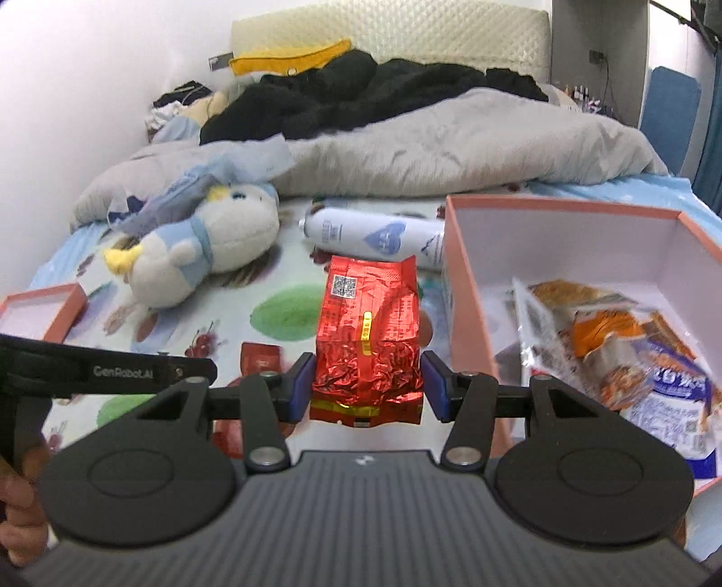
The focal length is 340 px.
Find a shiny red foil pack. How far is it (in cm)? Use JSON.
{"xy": [367, 382], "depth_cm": 13.6}
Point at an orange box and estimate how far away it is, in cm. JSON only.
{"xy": [653, 255], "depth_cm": 32.6}
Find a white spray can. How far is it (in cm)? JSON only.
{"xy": [349, 233], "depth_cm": 41.3}
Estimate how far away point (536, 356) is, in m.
0.194
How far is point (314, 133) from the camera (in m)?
0.614
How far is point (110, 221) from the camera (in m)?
0.417
